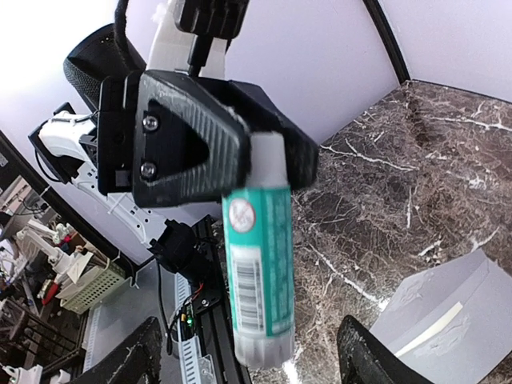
Question: If I'm setting the glue stick at column 257, row 211 down, will it need more room than the white cap at column 267, row 174?
Answer: Yes

Question: If you could just squeeze the white cap at column 267, row 174 through an opening, would the glue stick at column 257, row 211 make it through that same opening?
Answer: No

